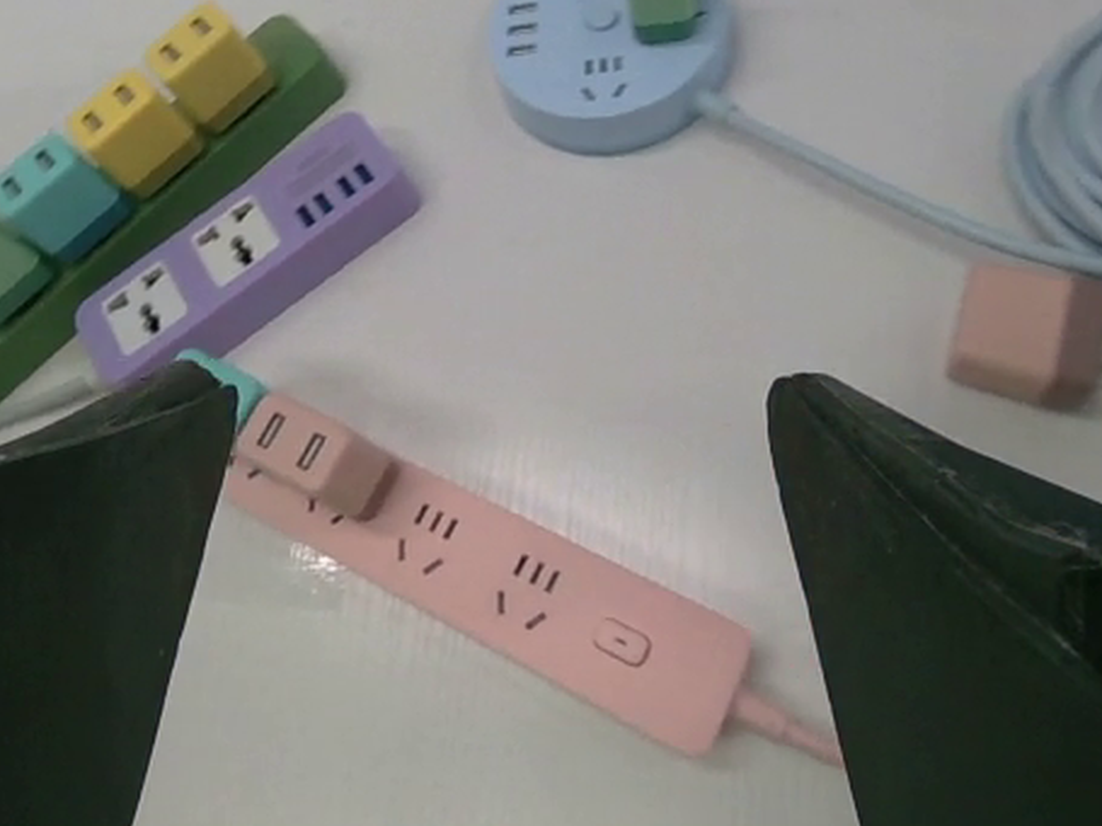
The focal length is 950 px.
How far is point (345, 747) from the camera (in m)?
0.341
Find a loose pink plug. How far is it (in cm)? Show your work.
Position in the image: (1040, 337)
Endpoints: (1038, 406), (1067, 276)
Size in pixels = √((1067 − 1038)² + (406 − 276)²) = 133 px
Physical size ≈ 4.6 cm
Depth = focal length × physical size / size in pixels = 950 × 4.6 / 133 = 32.9 cm
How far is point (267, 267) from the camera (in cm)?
40.5
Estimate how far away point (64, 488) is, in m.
0.097
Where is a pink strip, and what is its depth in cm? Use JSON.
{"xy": [519, 584], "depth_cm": 32.4}
